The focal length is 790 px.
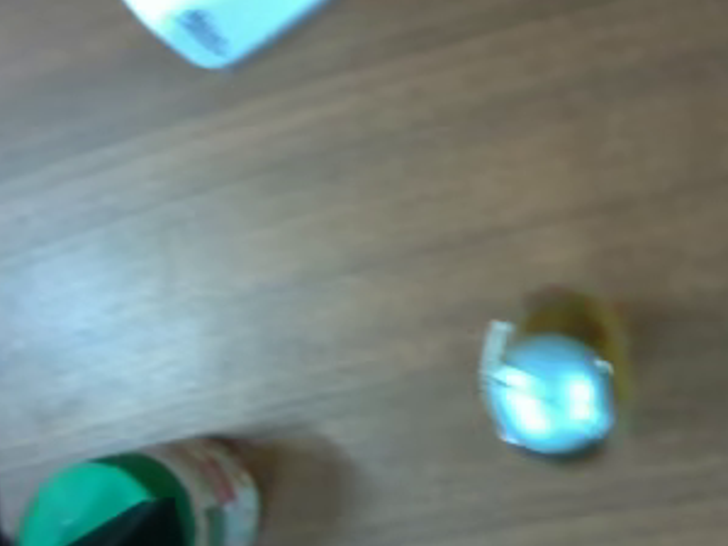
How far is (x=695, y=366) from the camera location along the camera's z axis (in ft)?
1.12

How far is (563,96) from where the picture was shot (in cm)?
37.0

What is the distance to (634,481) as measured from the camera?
1.133 ft

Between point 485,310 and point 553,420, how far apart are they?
171mm

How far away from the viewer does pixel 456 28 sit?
39.0cm

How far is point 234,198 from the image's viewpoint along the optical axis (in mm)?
421

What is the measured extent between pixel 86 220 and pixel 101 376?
0.08 meters

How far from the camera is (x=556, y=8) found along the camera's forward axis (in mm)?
375

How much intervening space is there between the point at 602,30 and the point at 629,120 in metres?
0.05

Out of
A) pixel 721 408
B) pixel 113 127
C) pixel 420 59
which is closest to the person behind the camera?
pixel 721 408

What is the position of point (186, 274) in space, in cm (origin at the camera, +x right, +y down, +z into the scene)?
(-8.8, 0.0, 42.6)

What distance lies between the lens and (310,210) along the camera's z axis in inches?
16.02

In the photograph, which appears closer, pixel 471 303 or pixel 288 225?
pixel 471 303

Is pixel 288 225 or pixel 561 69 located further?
pixel 288 225

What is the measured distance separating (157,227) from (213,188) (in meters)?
0.04

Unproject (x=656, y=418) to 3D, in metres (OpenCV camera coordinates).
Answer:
(0.133, 0.066, 0.344)

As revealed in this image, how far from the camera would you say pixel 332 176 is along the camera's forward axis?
0.41 metres

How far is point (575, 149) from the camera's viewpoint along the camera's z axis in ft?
1.20

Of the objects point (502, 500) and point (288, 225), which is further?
point (288, 225)

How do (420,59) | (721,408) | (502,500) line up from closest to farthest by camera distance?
(721,408), (502,500), (420,59)

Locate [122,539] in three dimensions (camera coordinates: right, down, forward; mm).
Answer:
(-24, 27, 87)

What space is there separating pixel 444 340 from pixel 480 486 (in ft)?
0.23

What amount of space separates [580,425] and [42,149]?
1.182 ft
